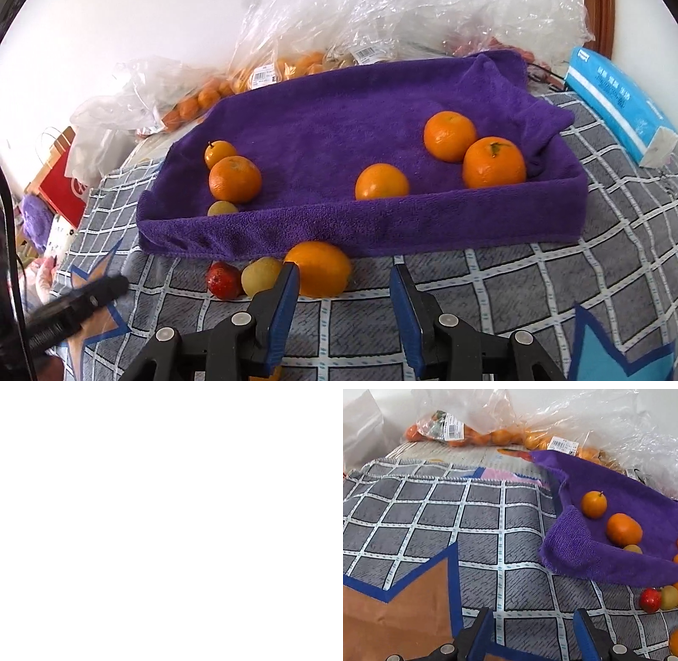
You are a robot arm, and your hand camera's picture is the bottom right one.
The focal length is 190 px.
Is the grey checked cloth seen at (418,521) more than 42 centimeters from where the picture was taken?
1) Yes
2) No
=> 2) No
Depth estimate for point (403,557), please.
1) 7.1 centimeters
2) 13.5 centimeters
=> 2) 13.5 centimeters
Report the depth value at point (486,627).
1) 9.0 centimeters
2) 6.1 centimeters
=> 1) 9.0 centimeters
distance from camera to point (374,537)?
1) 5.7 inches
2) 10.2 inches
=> 1) 5.7 inches
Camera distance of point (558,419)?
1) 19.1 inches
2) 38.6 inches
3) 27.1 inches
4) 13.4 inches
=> 4) 13.4 inches
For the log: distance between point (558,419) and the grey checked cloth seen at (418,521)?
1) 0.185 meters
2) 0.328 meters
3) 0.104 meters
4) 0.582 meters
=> 2) 0.328 meters
